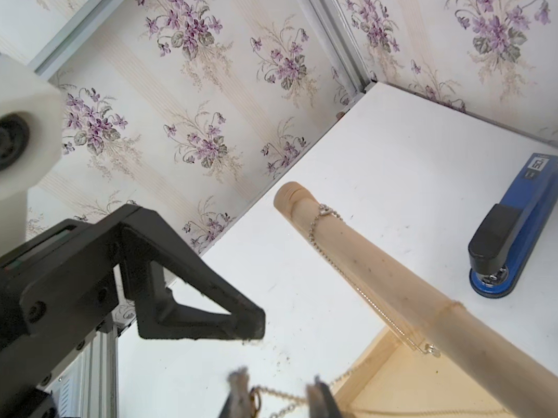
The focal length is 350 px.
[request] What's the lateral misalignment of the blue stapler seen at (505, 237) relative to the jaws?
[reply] Around 8.5 in to the right.
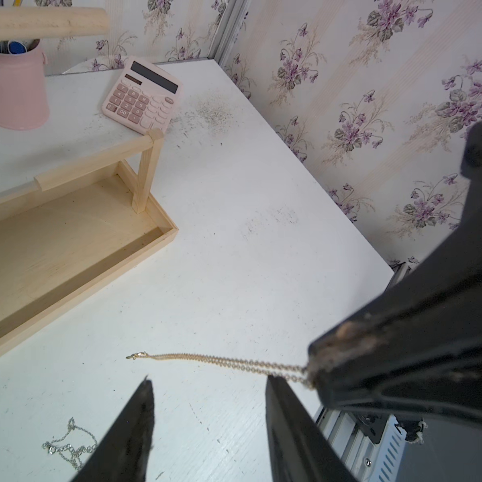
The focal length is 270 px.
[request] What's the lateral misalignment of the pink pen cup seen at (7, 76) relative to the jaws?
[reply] Around 10.6 in to the left.
